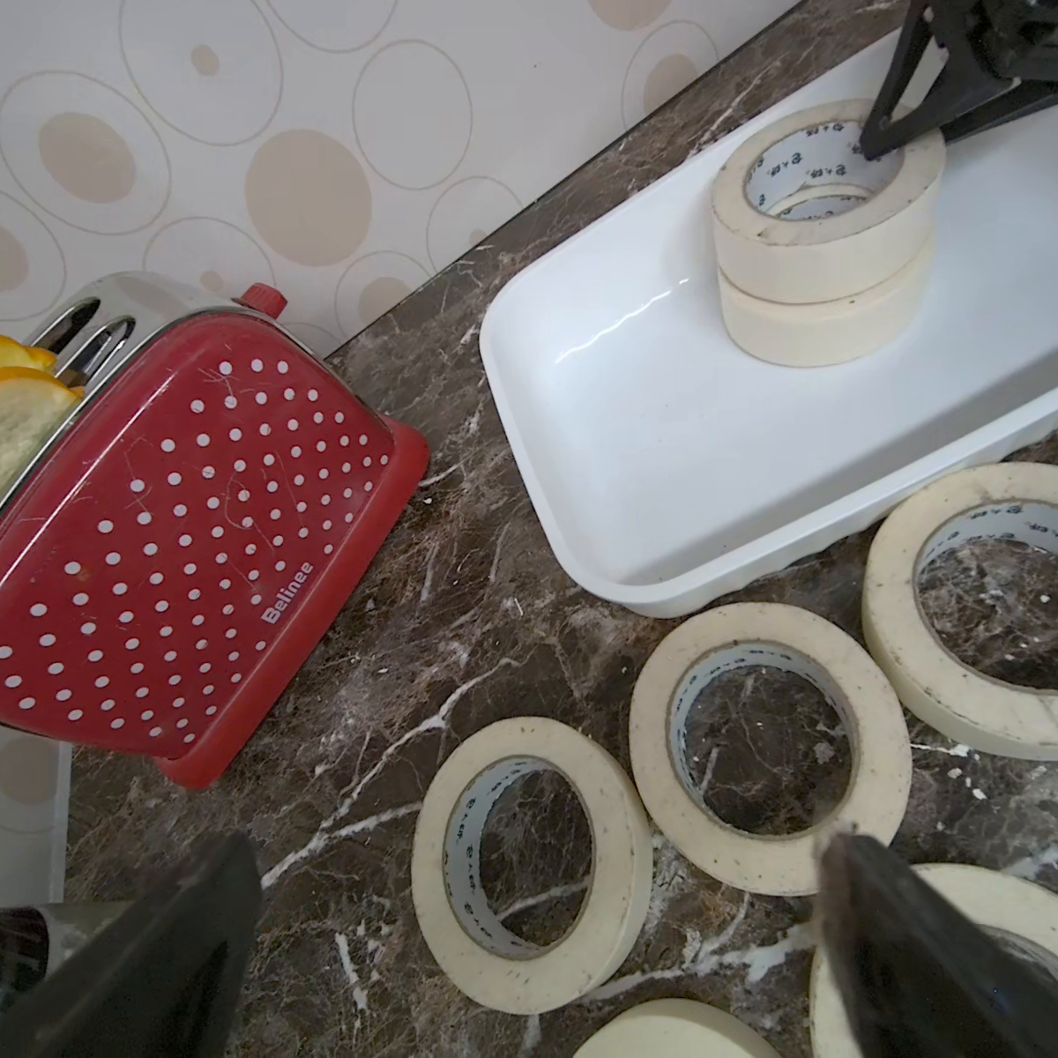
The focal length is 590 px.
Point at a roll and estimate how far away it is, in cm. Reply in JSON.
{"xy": [517, 975], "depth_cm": 25.9}
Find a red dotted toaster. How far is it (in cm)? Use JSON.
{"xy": [147, 589], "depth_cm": 32.2}
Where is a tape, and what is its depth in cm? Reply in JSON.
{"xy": [1052, 509], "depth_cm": 25.4}
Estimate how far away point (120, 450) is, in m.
0.29
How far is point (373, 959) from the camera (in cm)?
32.3
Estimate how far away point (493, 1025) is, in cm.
28.7
